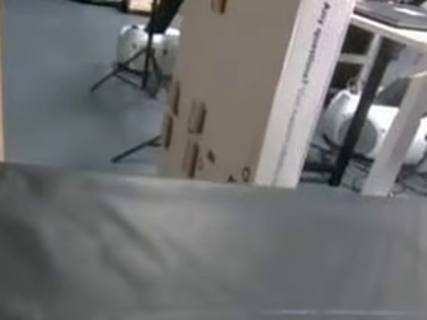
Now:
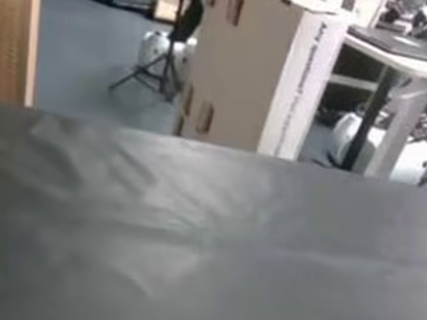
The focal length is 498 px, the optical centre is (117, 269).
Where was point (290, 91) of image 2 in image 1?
[294, 82]
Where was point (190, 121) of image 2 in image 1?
[180, 122]
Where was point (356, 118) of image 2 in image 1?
[351, 95]
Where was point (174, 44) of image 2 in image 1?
[152, 36]
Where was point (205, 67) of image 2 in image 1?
[191, 61]
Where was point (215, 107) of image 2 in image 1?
[207, 107]
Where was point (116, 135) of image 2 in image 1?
[104, 189]
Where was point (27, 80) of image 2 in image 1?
out of view
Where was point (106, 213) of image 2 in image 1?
out of view
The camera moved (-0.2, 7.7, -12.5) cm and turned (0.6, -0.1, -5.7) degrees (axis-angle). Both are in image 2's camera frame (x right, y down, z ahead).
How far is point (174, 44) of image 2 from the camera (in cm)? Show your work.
In image 1: (152, 36)
Lens distortion: small
Without the rotation = (152, 36) rotated by (-0.6, 0.1, 5.7) degrees = (175, 47)
Shift in y = 47 - 44 = 3 px, too small to triangulate
Depth by eye ≈ 332.3 cm
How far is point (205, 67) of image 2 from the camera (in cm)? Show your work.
In image 1: (191, 61)
Lens distortion: small
Without the rotation = (191, 61) rotated by (-0.6, 0.1, 5.7) degrees = (212, 75)
Shift in y = 75 - 67 = 8 px, too small to triangulate
Depth by eye ≈ 156.2 cm
